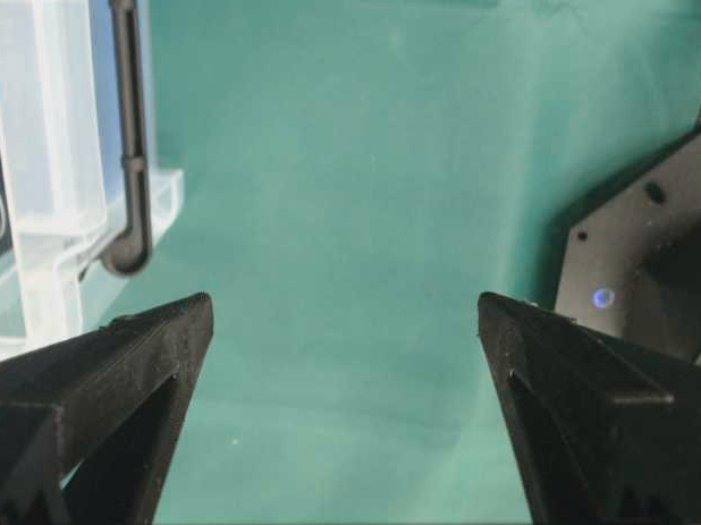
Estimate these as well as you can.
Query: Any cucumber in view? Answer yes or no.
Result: no
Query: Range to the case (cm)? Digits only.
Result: 22.4
